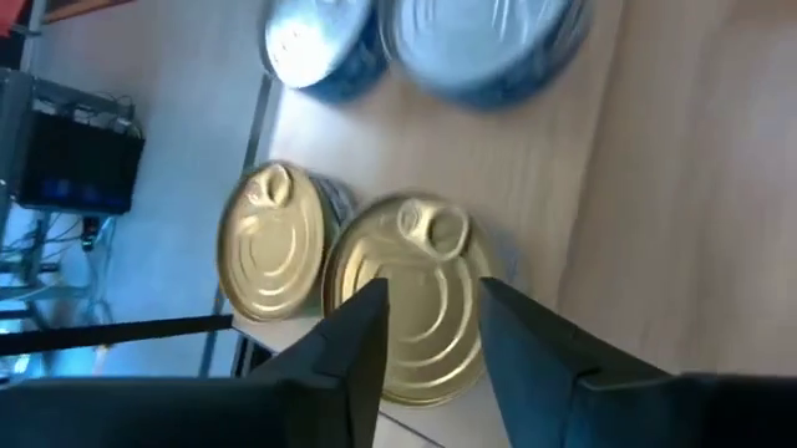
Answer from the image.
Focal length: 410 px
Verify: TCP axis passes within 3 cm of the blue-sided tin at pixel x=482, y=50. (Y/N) N
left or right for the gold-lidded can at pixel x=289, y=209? left
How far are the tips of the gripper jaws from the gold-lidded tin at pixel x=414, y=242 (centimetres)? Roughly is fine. 5 cm
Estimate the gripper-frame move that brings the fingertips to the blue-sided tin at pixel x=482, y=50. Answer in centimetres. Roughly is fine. 2 cm right, 7 cm up, 7 cm forward
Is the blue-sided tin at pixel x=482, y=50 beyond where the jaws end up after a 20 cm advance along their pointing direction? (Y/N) N
